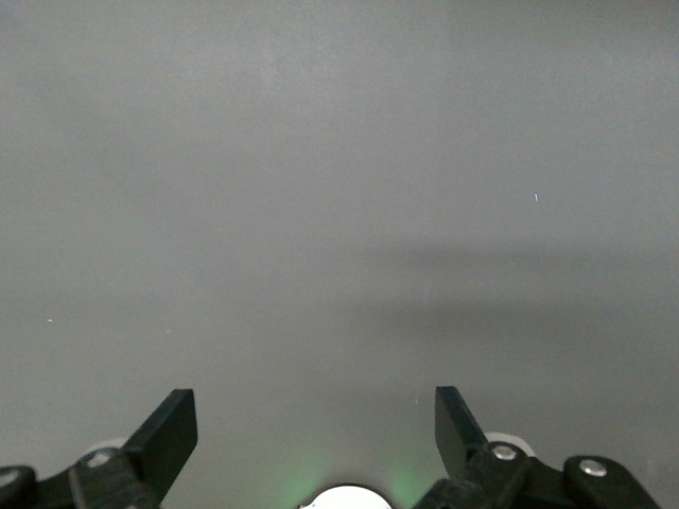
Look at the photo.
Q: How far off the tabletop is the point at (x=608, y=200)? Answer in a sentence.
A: It's 0.0 centimeters up.
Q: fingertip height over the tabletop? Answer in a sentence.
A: I'd estimate 39.7 centimeters.
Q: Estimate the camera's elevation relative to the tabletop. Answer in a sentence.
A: It's 53.6 centimeters up.
